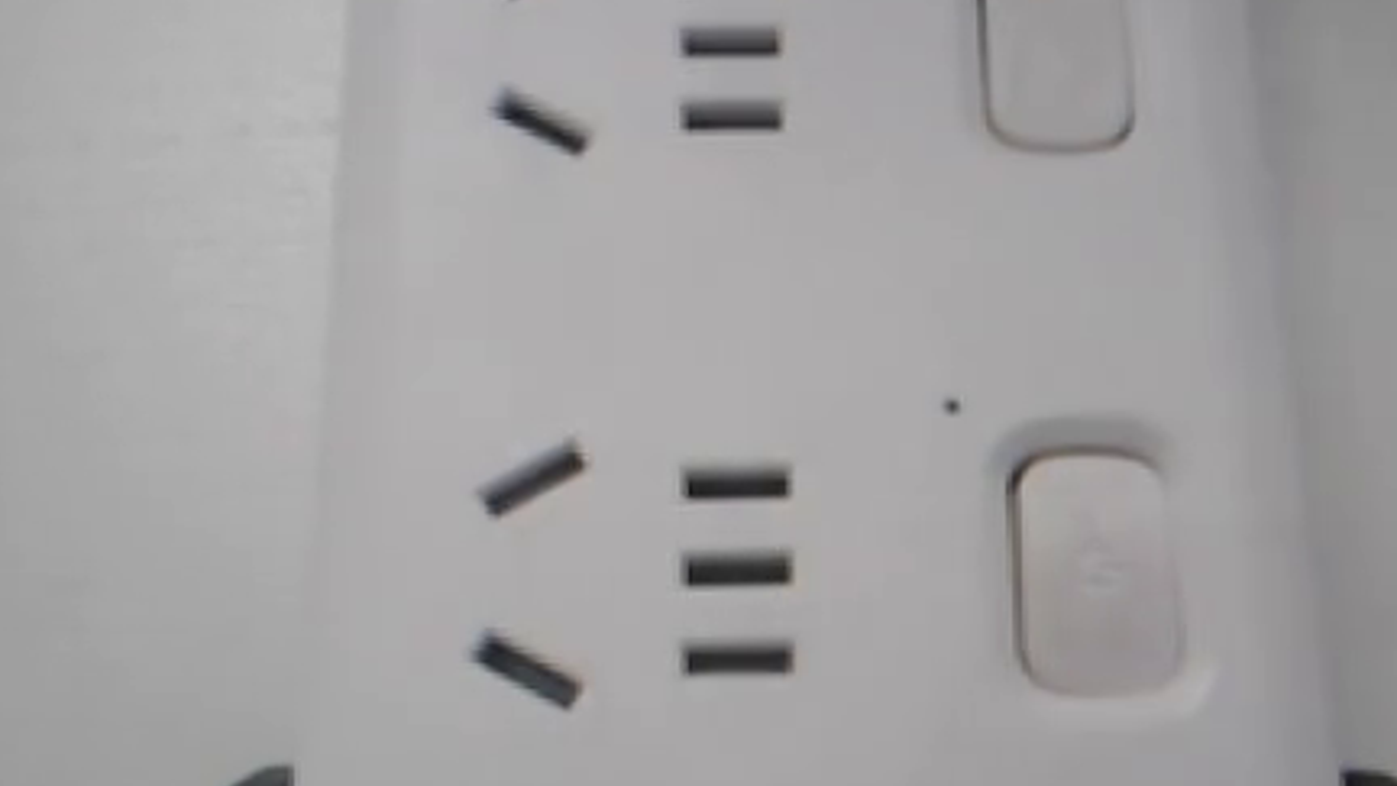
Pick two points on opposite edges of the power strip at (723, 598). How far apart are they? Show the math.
Actual span ≈ 6.6 cm
Opposite edges: (321, 598), (1308, 598)
Span in pixels = 1308 - 321 = 987 px
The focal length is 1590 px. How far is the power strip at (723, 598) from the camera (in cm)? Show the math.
Distance = focal length * actual span / span in pixels = 1590 * 6.6 / 987 = 10.6 cm
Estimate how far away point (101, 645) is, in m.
0.138
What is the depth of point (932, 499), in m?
0.107
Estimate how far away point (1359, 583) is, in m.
0.145
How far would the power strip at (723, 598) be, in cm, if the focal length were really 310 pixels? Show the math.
Distance = focal length * actual span / span in pixels = 310 * 6.6 / 987 = 2.1 cm
